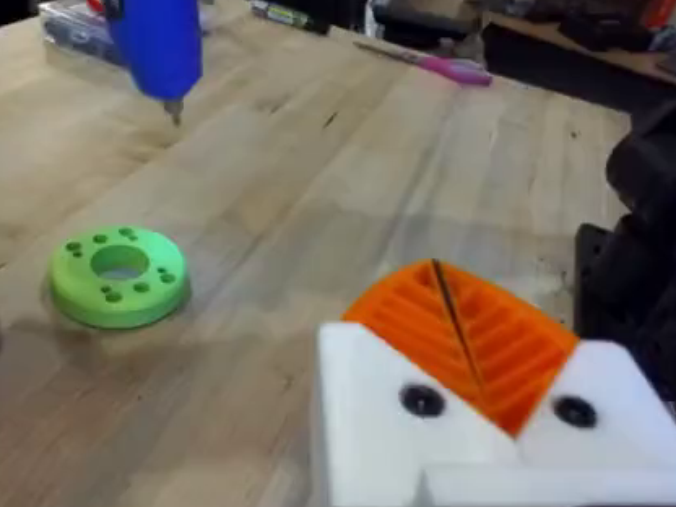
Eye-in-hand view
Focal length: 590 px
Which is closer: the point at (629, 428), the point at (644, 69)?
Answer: The point at (629, 428).
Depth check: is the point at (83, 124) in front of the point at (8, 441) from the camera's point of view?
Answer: No.
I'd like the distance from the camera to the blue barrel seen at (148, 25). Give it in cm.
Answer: 26.3 cm.
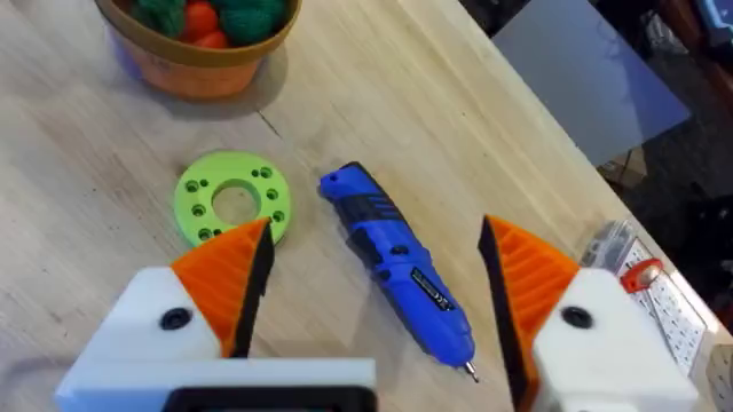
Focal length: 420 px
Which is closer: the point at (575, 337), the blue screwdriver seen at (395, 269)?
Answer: The point at (575, 337).
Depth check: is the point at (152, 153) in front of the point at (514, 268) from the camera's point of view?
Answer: No.
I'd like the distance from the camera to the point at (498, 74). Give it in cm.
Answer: 53.1 cm.
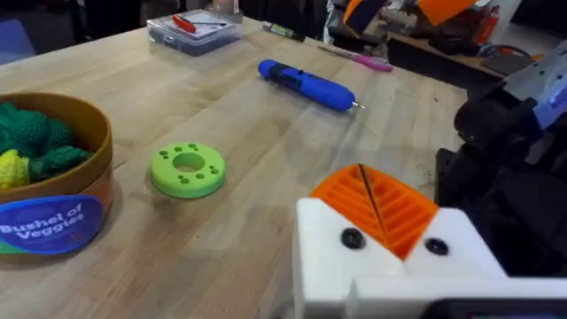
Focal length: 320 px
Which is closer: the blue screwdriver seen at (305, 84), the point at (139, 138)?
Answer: The point at (139, 138).
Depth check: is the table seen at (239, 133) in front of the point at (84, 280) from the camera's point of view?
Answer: No.
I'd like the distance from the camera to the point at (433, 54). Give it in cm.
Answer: 181.0 cm.
